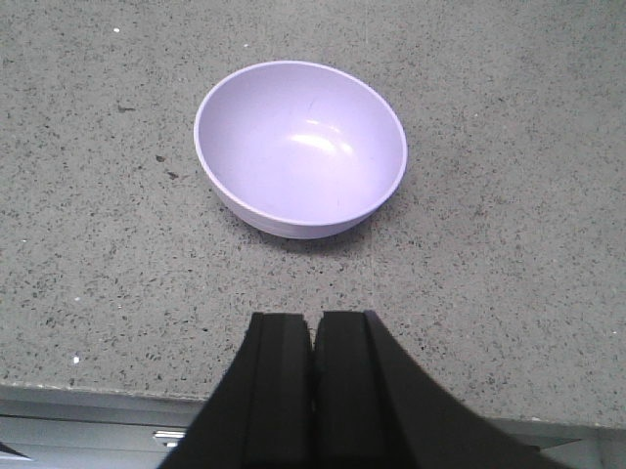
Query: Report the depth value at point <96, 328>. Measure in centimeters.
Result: 28.3 centimeters
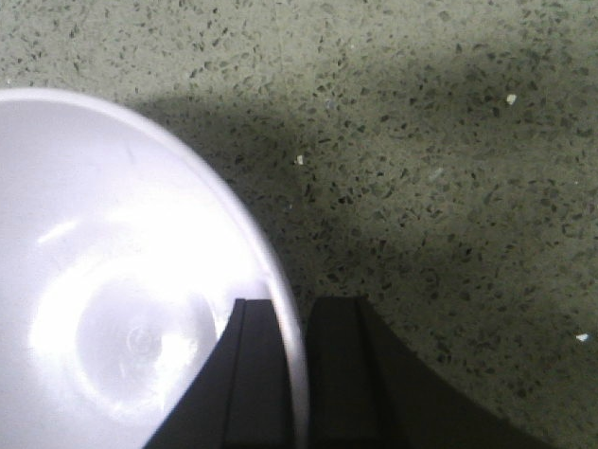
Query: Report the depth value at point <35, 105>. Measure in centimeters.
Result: 10.7 centimeters
